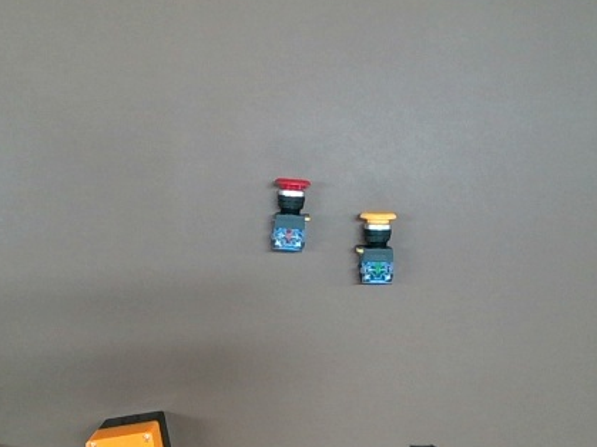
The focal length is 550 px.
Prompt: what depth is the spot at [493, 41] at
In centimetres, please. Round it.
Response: 62 cm

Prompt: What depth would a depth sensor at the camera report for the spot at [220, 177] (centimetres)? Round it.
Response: 62 cm

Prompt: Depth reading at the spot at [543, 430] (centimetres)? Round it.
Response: 63 cm

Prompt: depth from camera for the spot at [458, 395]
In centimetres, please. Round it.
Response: 63 cm

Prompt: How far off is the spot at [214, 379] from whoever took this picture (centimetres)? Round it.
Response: 62 cm

